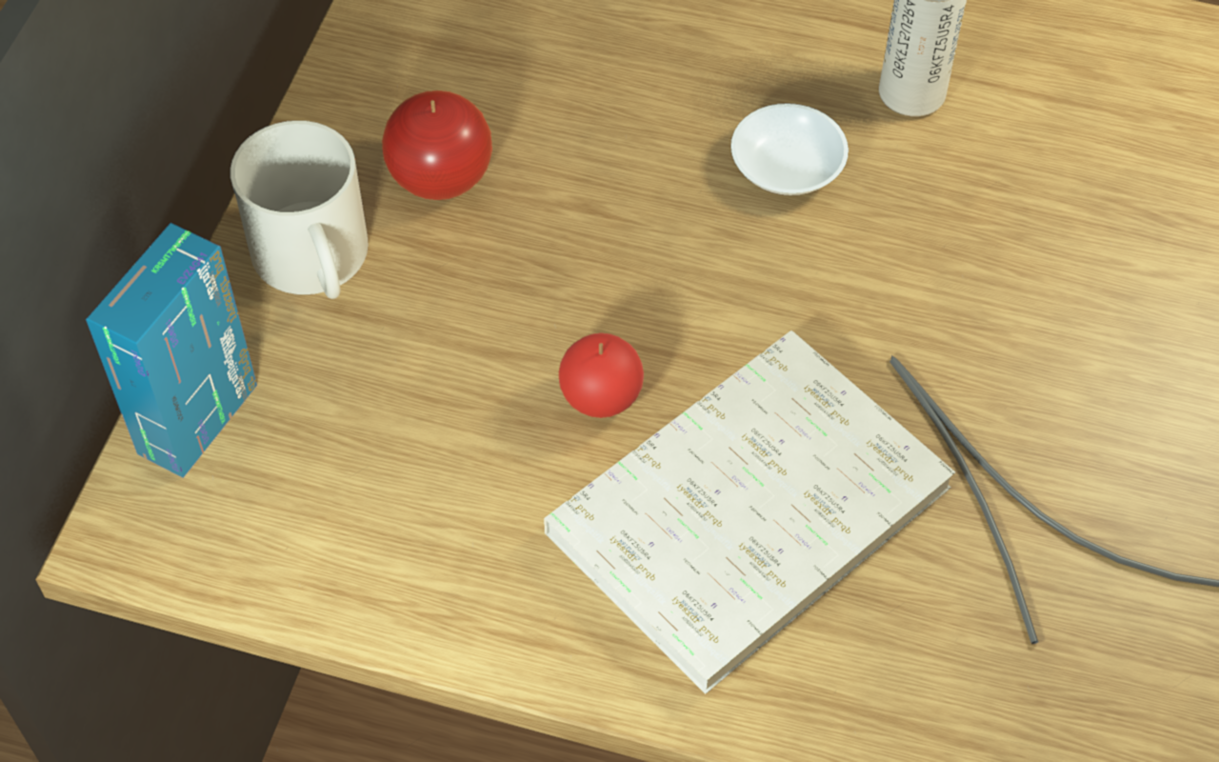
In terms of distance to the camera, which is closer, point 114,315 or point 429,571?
point 114,315

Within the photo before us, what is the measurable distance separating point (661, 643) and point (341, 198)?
0.387 metres

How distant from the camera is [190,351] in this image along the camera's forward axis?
1.281 meters

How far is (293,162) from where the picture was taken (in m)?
1.442

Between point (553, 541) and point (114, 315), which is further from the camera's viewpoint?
point (553, 541)

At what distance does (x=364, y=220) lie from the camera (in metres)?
1.443

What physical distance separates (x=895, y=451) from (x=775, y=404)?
0.293ft

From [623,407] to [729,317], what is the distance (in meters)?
0.126

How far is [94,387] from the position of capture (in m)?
1.482

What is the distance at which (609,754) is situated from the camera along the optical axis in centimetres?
216.1

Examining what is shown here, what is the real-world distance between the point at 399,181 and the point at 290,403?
193mm

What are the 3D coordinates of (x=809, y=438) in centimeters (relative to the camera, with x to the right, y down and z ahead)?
(13.8, 4.0, 134.2)

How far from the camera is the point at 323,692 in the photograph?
2.202m

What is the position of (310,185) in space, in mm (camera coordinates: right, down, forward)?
(-225, -147, 1465)

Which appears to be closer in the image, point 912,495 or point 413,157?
point 912,495

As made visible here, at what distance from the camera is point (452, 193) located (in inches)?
57.36

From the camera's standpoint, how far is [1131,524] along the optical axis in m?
1.329
